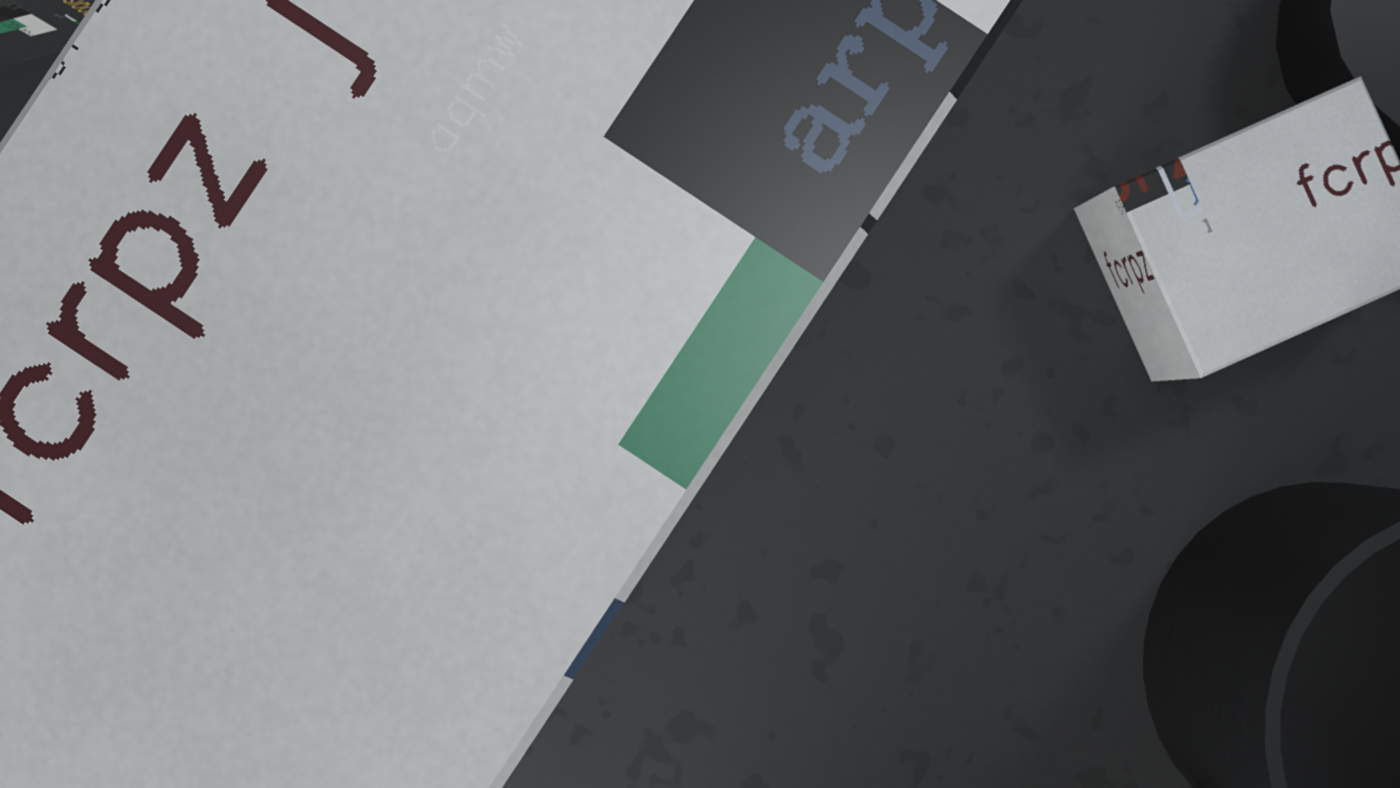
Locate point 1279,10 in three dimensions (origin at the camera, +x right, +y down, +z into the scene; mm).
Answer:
(146, -97, 406)

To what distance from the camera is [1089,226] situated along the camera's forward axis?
0.399 meters

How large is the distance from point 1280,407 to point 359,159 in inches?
13.22

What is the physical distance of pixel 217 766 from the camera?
117 millimetres

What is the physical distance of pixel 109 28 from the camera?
4.62 inches

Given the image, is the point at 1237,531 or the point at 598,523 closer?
the point at 598,523

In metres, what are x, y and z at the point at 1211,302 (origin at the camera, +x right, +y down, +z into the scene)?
(0.116, -0.021, 0.364)

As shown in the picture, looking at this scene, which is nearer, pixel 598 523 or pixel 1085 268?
pixel 598 523

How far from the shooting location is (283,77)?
0.385 ft

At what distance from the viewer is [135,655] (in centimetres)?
11.7

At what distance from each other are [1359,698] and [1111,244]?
130 mm

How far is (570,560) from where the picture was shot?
0.383 ft

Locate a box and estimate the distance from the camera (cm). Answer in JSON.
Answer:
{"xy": [1253, 235], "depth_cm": 36.4}

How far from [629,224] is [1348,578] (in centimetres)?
33.4

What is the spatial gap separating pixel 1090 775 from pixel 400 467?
1.065 ft

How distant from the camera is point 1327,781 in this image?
0.400 metres

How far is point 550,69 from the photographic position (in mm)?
117

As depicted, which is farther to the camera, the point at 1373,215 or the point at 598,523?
the point at 1373,215
